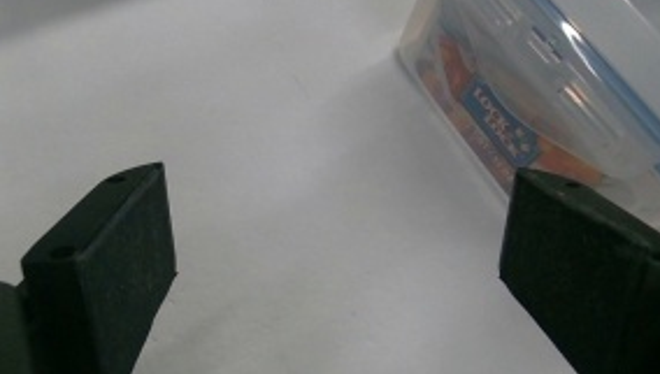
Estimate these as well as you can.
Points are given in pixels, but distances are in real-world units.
How far is point (368,5) to point (458,166)?

3.3 inches

What is the Euclidean distance between point (247,112) and point (579,235)?

5.0 inches

how far between point (591,245) and point (642,200)

3.2 inches

In terms of depth, which comes first from the camera: point (368,5) or point (247,112)?

point (247,112)

Tell me which of point (326,40) and point (642,200) sits nearer to the lens.

point (642,200)

I need to know if point (579,235) is closer than 1.4 inches to the camera.

no

Is point (591,245) in front of point (458,166), as seen from the camera?

yes

